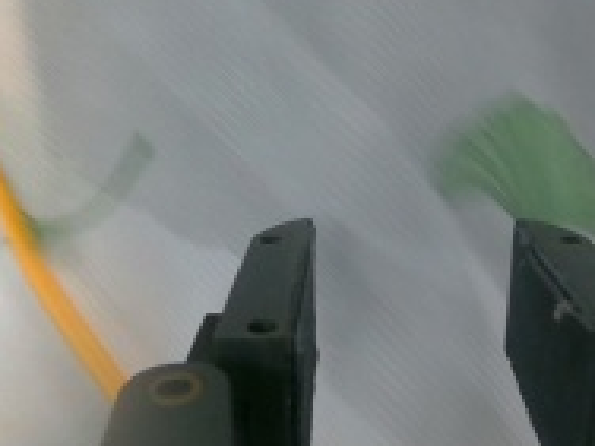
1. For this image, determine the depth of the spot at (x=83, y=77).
The depth is 27.0 centimetres.
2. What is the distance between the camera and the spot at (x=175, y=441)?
Its depth is about 6.2 centimetres.
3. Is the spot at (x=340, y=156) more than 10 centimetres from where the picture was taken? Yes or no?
Yes.
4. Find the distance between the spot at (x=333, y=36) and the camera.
About 26.1 centimetres.
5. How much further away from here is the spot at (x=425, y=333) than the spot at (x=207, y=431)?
About 13.8 centimetres.
